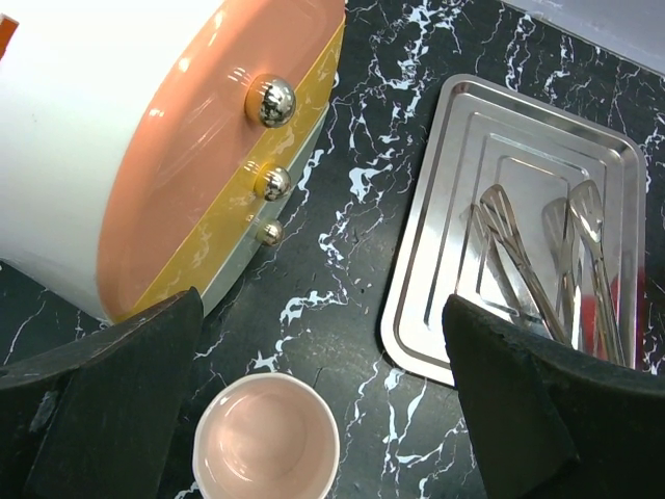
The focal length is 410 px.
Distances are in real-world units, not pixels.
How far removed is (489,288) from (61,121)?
37.2cm

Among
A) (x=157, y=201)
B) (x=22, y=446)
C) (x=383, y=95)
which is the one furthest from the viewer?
(x=383, y=95)

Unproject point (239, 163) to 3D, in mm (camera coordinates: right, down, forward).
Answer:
(-42, -44, 202)

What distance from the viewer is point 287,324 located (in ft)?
1.170

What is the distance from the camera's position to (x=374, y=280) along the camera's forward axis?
0.383 m

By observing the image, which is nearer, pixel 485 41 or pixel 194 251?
pixel 194 251

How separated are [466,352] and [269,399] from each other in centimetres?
23.8

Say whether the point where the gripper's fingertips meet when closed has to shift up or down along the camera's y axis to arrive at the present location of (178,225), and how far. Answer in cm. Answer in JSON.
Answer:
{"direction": "up", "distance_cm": 3.1}

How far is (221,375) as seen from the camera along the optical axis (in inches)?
13.17

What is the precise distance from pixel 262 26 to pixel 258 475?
0.300 meters

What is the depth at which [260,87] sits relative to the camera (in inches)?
6.75

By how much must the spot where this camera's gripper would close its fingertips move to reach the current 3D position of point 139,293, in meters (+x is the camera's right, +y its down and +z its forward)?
(-0.077, -0.001, 0.023)

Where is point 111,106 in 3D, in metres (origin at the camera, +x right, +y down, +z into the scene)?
(-0.068, -0.046, 0.128)

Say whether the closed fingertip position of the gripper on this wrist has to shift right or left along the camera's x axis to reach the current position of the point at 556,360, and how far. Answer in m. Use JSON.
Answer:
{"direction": "right", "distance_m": 0.050}

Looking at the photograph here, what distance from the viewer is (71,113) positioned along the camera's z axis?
130mm

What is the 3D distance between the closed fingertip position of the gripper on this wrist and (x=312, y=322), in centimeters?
21.6

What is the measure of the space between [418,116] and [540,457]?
1.393 ft

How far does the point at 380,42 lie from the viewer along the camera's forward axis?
0.482m

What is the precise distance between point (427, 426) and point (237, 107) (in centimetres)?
30.1

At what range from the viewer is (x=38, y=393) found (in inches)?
2.63

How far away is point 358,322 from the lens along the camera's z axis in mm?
367

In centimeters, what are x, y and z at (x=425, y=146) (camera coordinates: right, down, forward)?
(10.9, -11.6, 44.2)

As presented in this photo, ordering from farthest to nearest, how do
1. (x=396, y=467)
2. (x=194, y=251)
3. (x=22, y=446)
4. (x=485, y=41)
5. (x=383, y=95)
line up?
1. (x=485, y=41)
2. (x=383, y=95)
3. (x=396, y=467)
4. (x=194, y=251)
5. (x=22, y=446)

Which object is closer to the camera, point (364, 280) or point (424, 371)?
point (424, 371)

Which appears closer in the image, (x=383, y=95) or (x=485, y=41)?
(x=383, y=95)

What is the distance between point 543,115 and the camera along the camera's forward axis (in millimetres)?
478

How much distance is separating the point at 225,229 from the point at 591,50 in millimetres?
574
